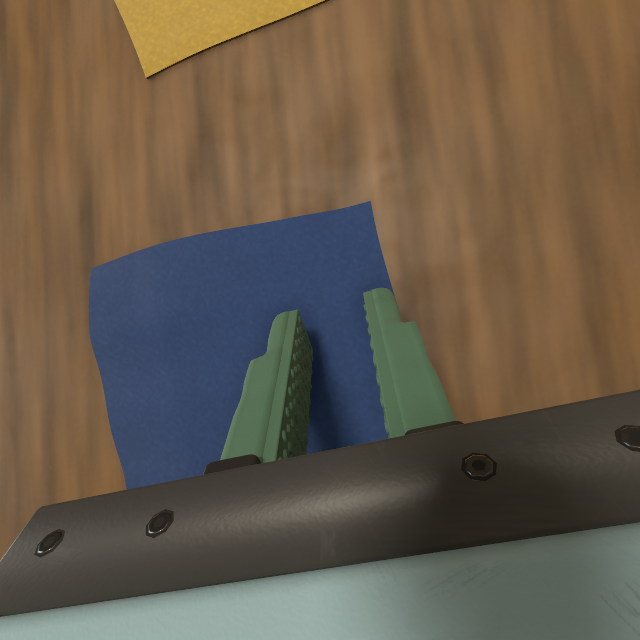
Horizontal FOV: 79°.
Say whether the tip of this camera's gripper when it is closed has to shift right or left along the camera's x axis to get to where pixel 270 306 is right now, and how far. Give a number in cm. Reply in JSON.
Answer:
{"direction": "left", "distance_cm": 2.9}

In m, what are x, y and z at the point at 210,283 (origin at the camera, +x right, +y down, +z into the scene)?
(-0.050, -0.017, 0.179)

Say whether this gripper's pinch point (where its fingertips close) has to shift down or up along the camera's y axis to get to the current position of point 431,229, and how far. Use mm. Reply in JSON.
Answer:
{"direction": "up", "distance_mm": 39}

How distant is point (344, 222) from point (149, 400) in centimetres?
12.0

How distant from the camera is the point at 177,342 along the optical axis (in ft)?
0.59

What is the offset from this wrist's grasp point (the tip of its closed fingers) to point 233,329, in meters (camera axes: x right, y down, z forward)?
(-0.046, 0.003, 0.023)

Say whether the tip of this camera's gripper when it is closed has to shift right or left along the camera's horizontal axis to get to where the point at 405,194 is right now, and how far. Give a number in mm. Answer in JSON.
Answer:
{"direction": "right", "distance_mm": 30}

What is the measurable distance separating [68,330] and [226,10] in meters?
0.17

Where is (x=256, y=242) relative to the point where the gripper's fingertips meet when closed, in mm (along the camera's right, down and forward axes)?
(-35, -36, 24)

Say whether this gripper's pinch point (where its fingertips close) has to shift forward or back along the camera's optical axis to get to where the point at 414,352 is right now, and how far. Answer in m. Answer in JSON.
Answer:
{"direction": "back", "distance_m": 0.049}

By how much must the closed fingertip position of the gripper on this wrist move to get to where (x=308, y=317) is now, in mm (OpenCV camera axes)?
(-12, -2, 17)

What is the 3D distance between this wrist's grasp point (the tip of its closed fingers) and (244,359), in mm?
49

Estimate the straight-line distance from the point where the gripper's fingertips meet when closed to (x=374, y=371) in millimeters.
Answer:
28

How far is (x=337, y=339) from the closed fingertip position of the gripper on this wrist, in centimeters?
1.6

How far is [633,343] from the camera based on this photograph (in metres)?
0.15

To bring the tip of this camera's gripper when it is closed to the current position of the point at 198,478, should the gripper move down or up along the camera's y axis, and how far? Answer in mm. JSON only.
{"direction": "down", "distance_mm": 27}

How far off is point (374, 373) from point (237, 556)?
0.11 metres

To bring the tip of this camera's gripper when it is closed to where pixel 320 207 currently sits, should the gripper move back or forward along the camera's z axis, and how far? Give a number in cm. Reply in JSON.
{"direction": "forward", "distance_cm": 2.1}

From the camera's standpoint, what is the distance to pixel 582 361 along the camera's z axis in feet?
0.50

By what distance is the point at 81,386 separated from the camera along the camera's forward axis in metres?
0.19
